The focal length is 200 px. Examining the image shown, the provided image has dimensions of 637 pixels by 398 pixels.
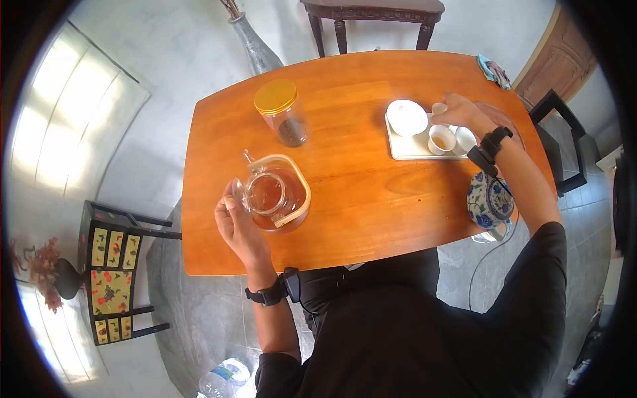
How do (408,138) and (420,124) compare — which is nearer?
(420,124)

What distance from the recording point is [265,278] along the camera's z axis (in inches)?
12.82

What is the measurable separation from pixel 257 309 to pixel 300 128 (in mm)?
405

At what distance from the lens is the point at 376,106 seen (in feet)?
1.508

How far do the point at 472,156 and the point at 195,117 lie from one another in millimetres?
787

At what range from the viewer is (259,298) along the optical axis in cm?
32.1

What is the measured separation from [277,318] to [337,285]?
0.829 feet

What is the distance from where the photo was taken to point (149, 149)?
2.991 ft

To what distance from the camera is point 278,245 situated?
428 mm

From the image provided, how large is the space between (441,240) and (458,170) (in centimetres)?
16.9

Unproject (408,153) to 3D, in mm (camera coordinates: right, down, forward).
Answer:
(194, -112, 413)

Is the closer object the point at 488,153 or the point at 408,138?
the point at 488,153

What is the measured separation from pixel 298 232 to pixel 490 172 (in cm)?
40.9

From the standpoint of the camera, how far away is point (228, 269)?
17.54 inches

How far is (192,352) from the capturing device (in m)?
1.138

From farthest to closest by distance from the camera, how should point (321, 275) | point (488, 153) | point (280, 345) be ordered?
point (321, 275), point (280, 345), point (488, 153)

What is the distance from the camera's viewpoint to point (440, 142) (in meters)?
0.388

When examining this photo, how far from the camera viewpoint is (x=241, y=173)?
0.483 m

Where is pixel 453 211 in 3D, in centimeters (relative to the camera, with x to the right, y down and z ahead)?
(29.6, 1.6, 38.2)

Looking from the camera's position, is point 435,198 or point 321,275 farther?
point 321,275

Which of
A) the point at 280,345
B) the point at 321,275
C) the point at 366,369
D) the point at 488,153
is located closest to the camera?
the point at 366,369

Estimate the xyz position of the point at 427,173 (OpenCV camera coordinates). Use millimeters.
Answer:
(239, -68, 408)

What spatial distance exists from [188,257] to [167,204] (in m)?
1.249
